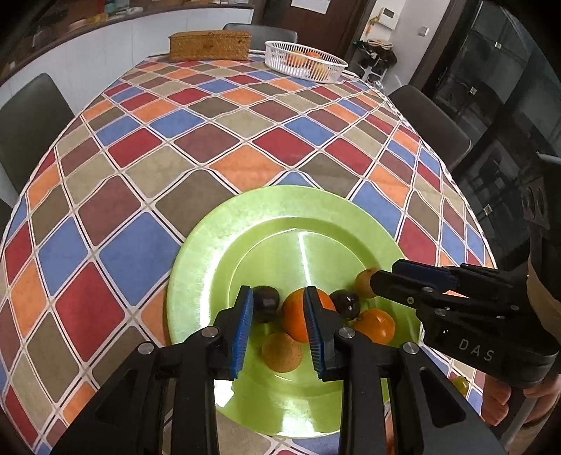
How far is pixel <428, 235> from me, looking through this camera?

Maybe 25.7 cm.

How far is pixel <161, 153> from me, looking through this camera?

Maybe 22.6 cm.

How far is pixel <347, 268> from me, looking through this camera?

Maybe 19.3 cm.

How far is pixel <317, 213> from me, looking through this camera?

Maybe 20.6 cm.

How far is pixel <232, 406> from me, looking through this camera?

Maybe 10.6 cm.

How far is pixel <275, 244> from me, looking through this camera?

Maybe 18.8 cm.

